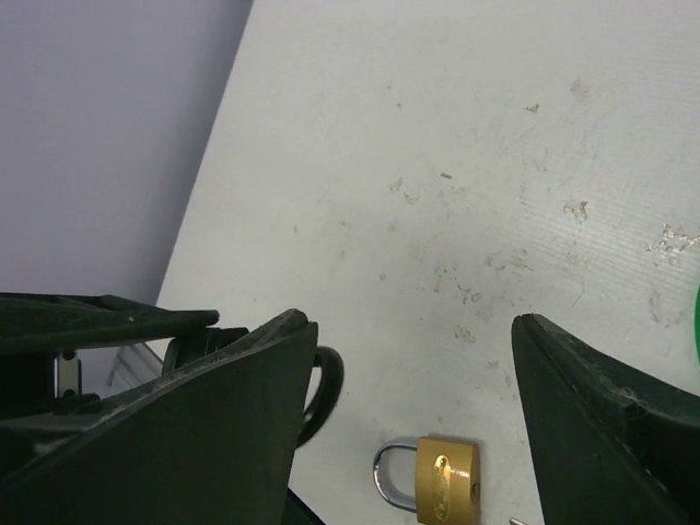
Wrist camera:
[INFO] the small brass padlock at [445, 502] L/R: right
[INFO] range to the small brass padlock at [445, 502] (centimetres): 36.4
